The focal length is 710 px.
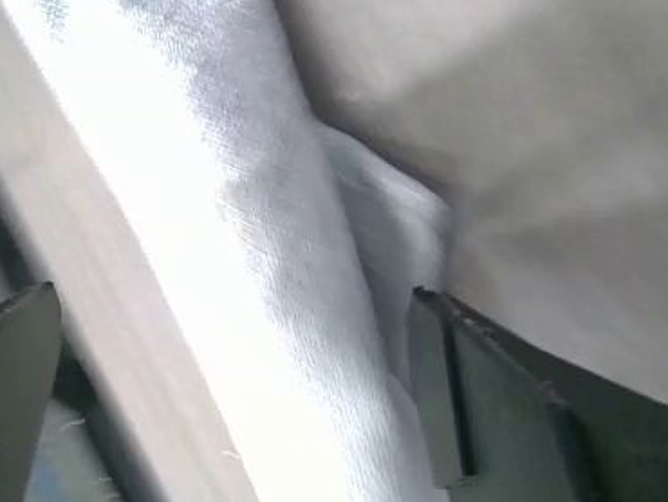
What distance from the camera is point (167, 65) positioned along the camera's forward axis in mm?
170

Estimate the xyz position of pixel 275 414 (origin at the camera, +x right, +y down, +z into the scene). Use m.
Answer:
(-0.015, 0.041, 0.180)

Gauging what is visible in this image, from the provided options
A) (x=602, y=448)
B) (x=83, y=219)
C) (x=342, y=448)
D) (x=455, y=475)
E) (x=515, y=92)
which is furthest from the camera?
(x=83, y=219)

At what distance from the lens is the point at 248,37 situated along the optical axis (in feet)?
0.561

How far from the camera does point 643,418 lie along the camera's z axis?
85 millimetres

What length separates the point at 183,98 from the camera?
0.558ft

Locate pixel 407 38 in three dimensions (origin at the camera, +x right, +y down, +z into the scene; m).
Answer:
(0.016, -0.049, 0.164)

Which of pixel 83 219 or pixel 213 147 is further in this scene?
pixel 83 219

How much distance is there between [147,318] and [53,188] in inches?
2.40

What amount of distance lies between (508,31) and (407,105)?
0.094 ft

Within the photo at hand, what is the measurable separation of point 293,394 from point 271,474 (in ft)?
0.084

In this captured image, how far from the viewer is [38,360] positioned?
0.126 meters

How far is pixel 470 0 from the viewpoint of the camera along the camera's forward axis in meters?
0.154

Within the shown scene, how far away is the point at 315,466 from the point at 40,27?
0.138 m

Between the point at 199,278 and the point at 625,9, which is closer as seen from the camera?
the point at 625,9

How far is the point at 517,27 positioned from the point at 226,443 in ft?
0.559

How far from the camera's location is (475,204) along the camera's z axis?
170mm

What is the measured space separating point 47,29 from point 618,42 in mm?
140

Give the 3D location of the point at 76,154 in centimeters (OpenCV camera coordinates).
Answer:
(-9.1, -3.4, 24.1)

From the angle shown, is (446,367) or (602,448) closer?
(602,448)

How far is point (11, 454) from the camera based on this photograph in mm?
112

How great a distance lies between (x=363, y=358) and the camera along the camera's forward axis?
7.01 inches

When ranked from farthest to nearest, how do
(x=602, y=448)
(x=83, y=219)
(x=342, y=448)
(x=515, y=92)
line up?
(x=83, y=219), (x=342, y=448), (x=515, y=92), (x=602, y=448)
